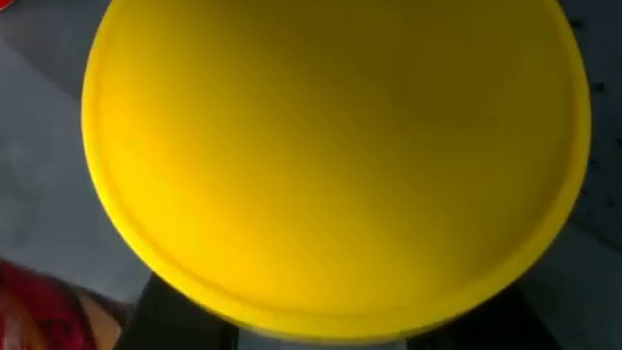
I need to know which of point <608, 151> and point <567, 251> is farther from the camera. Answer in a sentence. I think point <567, 251>.
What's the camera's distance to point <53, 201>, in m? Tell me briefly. 0.320 m from the camera.
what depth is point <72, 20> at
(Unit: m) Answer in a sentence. I'd say 0.399 m.
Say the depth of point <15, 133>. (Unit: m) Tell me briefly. Looks like 0.345 m.
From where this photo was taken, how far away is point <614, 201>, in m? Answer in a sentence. It's about 0.281 m away.
